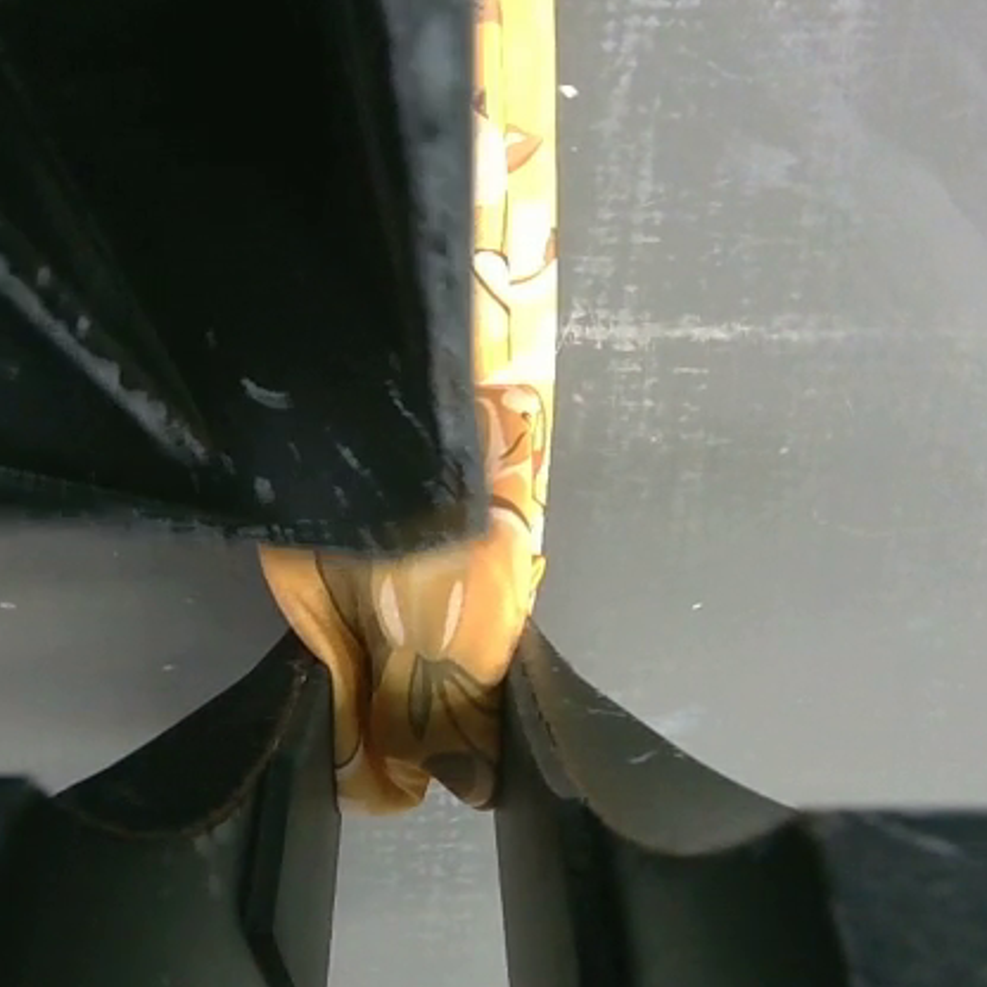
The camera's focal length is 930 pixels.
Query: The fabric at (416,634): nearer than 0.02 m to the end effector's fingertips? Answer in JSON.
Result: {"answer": false}
